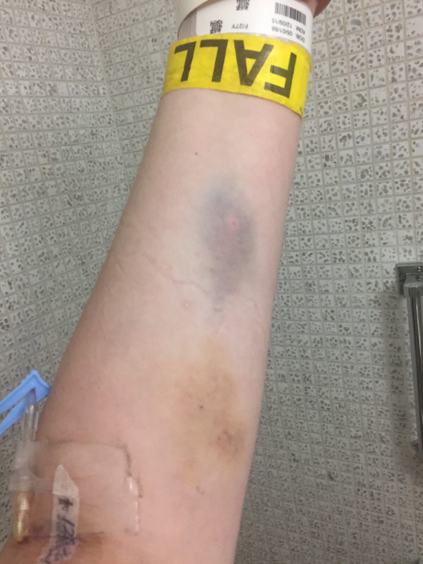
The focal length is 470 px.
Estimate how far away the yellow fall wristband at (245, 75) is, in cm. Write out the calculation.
Edges: (167, 57), (308, 79)
Physical size ~ 6.6 cm
Size in pixels = sqrt((308 - 167)**2 + (79 - 57)**2) = 143 px
Distance = focal length * physical size / size in pixels = 470 * 6.6 / 143 = 21.7 cm
